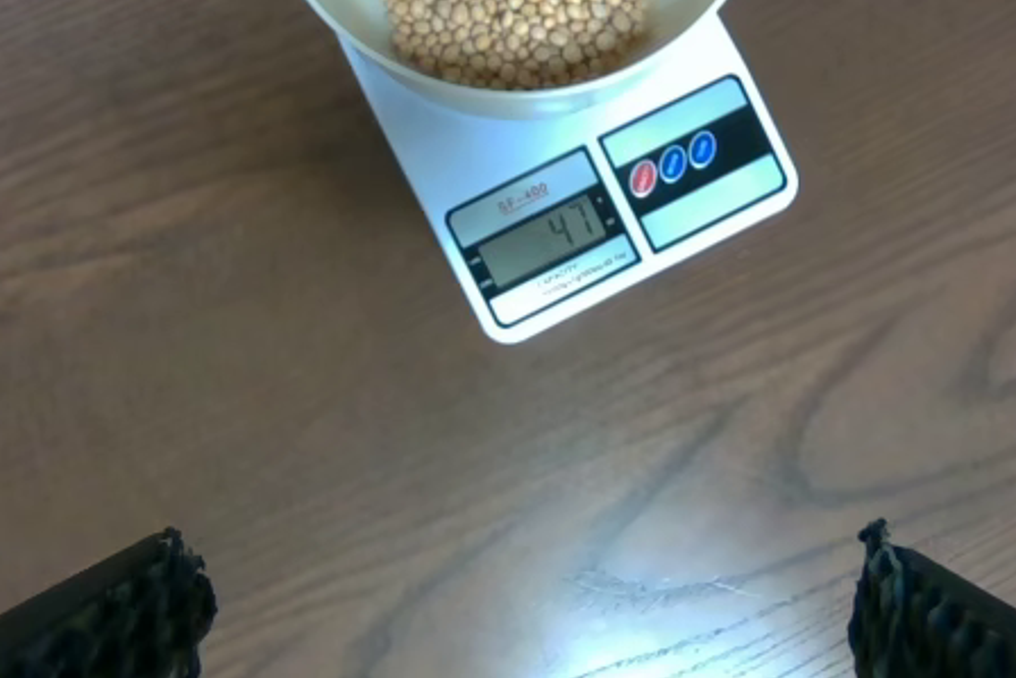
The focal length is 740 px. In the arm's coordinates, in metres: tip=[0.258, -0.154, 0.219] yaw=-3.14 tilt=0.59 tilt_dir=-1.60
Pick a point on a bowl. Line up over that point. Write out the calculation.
Bowl: pixel (513, 5)
Going straight down, the gripper lands at: (524, 474)
Offset right in the picture ≈ -0.007 m
Offset up in the picture ≈ 0.185 m
Picture right, in the arm's axes = (cos(yaw), sin(yaw)) = (cos(-3.14), sin(-3.14)) = (-1.000, -0.002)
Picture up, in the arm's axes = (-sin(yaw), cos(yaw)) = (0.002, -1.000)
Move = offset right · picture right + offset up · picture up = -0.007 · (-1.000, -0.002) + 0.185 · (0.002, -1.000) = (0.007, -0.185) m
Target = tip + move = (0.258, -0.154) + (0.007, -0.185) = (0.265, -0.339) m
Length of the move = √(0.007² + (-0.185)²) = 0.185 m
Lined up before moving (within 0.02 m)? 0.185 ≥ 0.02, so no
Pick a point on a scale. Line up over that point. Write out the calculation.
Scale: pixel (588, 207)
Going straight down, the gripper lands at: (524, 474)
Offset right in the picture ≈ 0.026 m
Offset up in the picture ≈ 0.114 m
Picture right, in the arm's axes = (cos(yaw), sin(yaw)) = (cos(-3.14), sin(-3.14)) = (-1.000, -0.002)
Picture up, in the arm's axes = (-sin(yaw), cos(yaw)) = (0.002, -1.000)
Move = offset right · picture right + offset up · picture up = 0.026 · (-1.000, -0.002) + 0.114 · (0.002, -1.000) = (-0.026, -0.114) m
Target = tip + move = (0.258, -0.154) + (-0.026, -0.114) = (0.232, -0.268) m
Length of the move = √((-0.026)² + (-0.114)²) = 0.117 m
Lined up before moving (within 0.02 m)? 0.117 ≥ 0.02, so no
